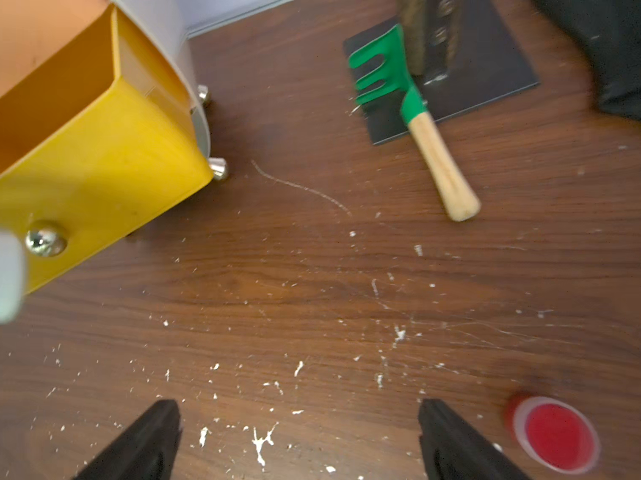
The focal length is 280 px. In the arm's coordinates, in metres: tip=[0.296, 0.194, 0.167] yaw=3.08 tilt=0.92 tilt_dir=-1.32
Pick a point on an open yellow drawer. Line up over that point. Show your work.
Open yellow drawer: at (78, 175)
Where the gripper would land: (356, 397)
Offset right in the image ~ -0.129 m
Offset up in the image ~ 0.115 m
Image right, in the arm's axes = (cos(yaw), sin(yaw)) = (cos(3.08), sin(3.08)) = (-0.998, 0.062)
Image up, in the arm's axes = (-sin(yaw), cos(yaw)) = (-0.062, -0.998)
Move = offset right * image right + offset up * image up = -0.129 * (-0.998, 0.062) + 0.115 * (-0.062, -0.998) = (0.122, -0.123) m
Target = tip + move = (0.296, 0.194) + (0.122, -0.123) = (0.418, 0.071) m
Length of the move = sqrt(0.122**2 + (-0.123)**2) = 0.173 m
Already lined up (within 0.02 m)? 0.173 >= 0.02, so no
